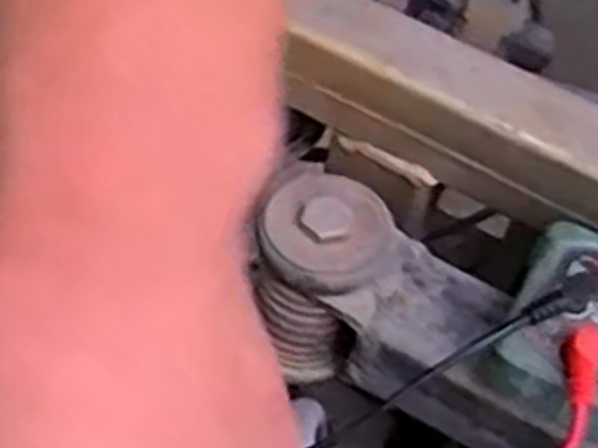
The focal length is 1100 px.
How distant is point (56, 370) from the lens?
204 mm

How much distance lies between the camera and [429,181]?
0.38m

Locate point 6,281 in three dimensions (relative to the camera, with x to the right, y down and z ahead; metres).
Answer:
(-0.056, 0.011, 0.205)

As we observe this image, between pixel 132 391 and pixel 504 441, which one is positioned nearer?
pixel 132 391

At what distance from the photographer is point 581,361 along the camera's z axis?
0.31 meters

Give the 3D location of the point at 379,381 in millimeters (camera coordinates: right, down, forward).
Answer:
(26, 52, 367)

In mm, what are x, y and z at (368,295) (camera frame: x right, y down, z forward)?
(22, 23, 350)

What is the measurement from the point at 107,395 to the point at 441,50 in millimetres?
196

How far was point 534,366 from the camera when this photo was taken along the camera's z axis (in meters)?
0.31

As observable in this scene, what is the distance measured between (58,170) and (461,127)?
0.596 feet

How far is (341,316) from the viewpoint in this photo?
0.35m

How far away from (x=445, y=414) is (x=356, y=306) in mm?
46

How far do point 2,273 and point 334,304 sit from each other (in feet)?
0.53

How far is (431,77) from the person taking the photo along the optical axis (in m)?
0.35

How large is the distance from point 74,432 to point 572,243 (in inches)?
7.38

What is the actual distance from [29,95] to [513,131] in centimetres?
18.6

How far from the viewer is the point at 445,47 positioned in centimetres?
36.1

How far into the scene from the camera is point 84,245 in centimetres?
20.1

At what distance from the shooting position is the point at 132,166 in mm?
200
